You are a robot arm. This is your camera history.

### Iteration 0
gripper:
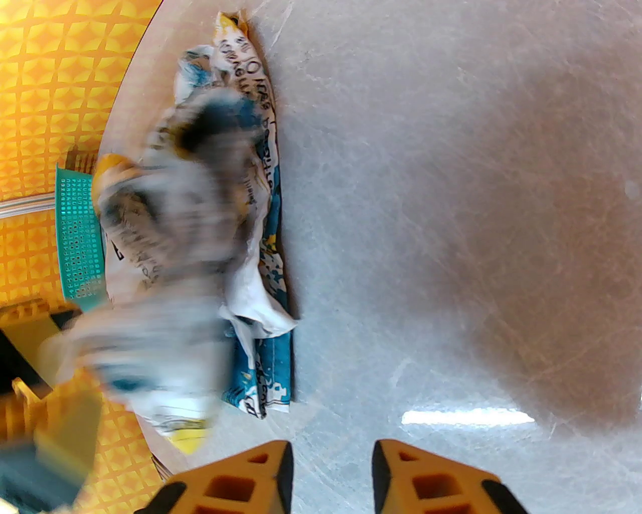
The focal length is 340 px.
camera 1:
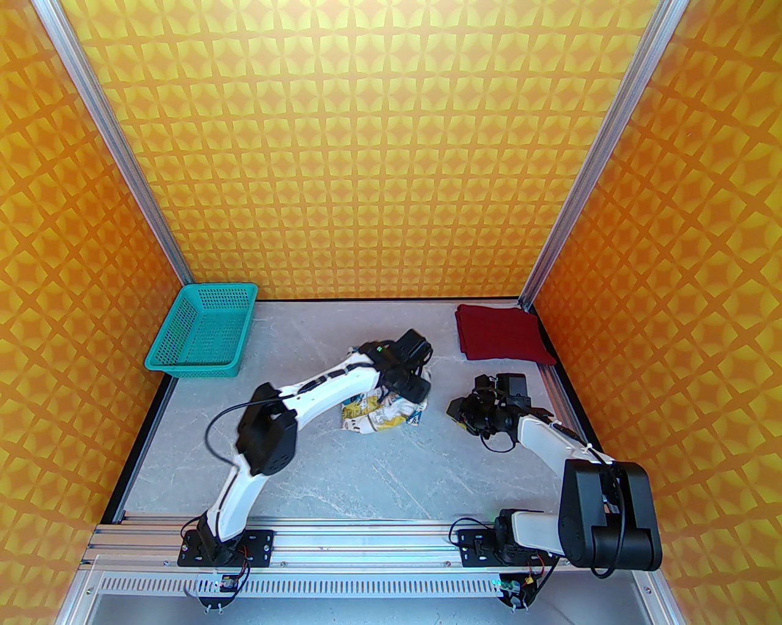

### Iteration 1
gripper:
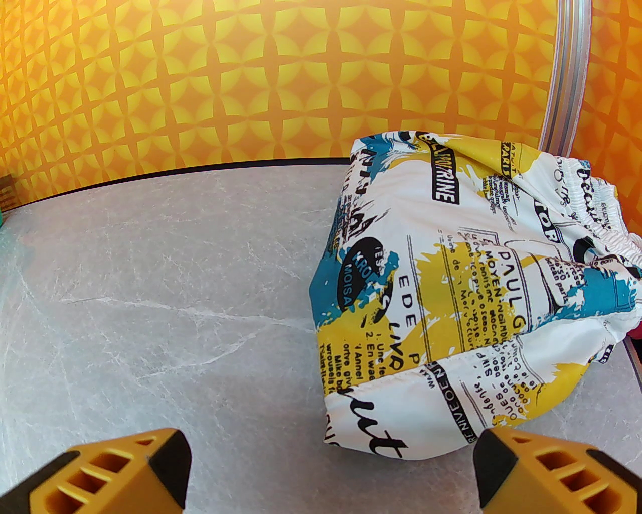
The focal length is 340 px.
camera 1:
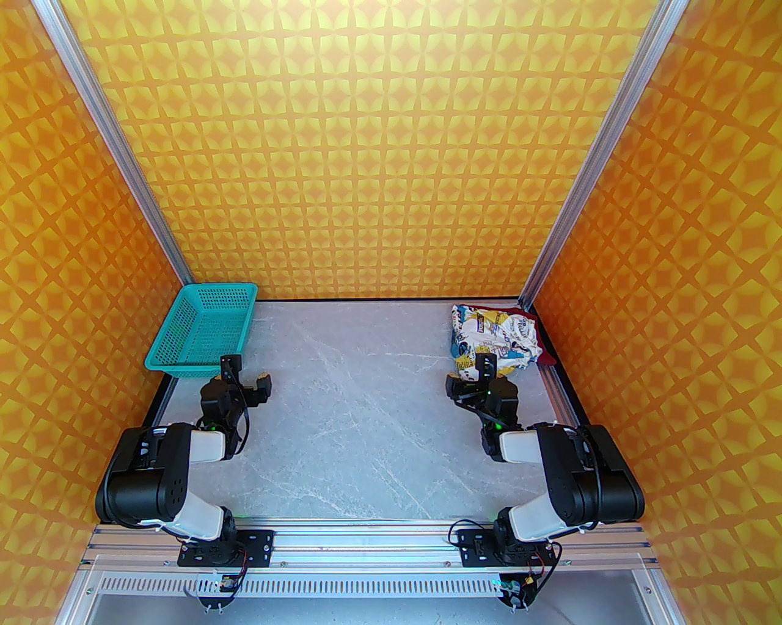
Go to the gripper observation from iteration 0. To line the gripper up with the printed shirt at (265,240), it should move 2.8 cm to the left and 2.7 cm up.
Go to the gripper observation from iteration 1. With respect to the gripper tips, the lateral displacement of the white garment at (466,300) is 6.7 cm to the right.
